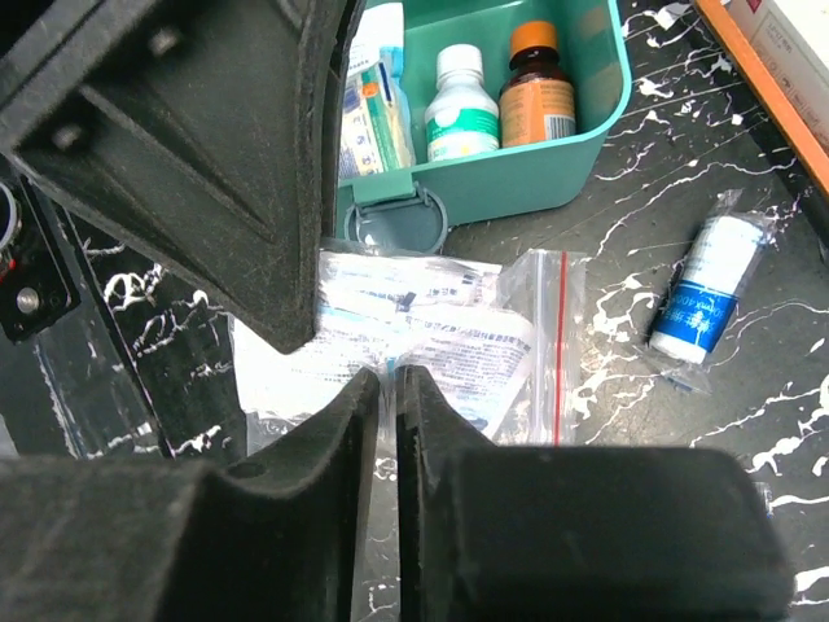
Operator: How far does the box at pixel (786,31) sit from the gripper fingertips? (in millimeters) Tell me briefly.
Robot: From the end effector fingertips to the box at pixel (786,31) it is 279 millimeters.
